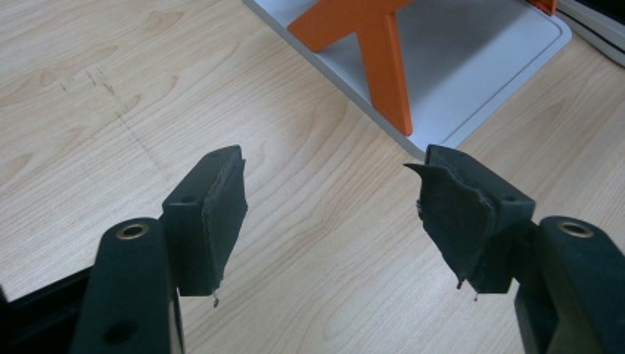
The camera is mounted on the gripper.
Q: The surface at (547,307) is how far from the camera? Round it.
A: about 7 cm
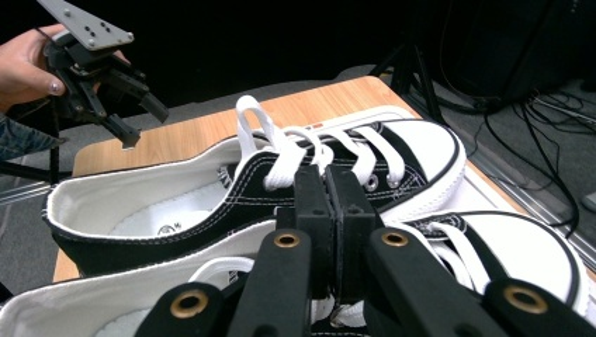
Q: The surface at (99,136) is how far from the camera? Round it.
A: about 156 cm
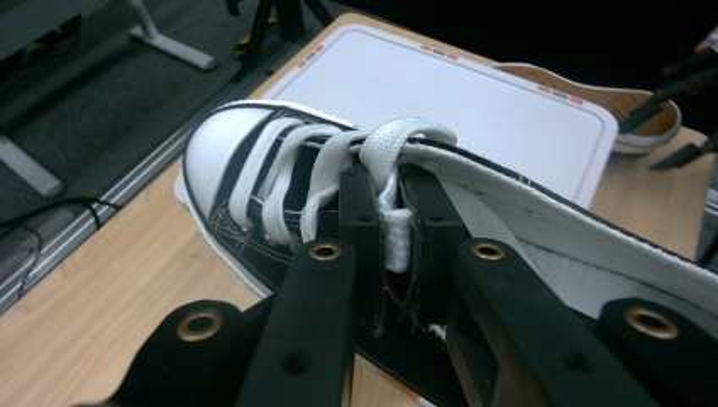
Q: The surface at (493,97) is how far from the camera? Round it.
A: about 30 cm
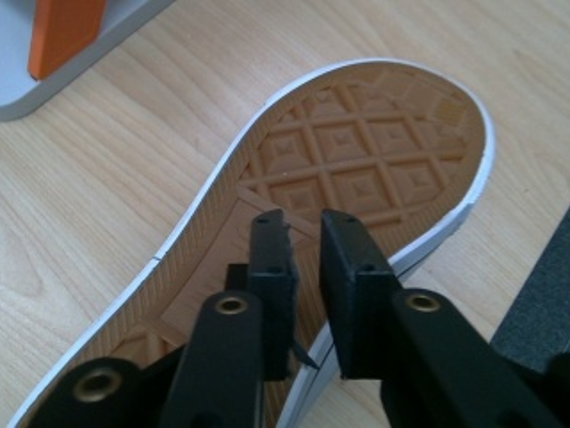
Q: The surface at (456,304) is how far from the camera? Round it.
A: about 20 cm
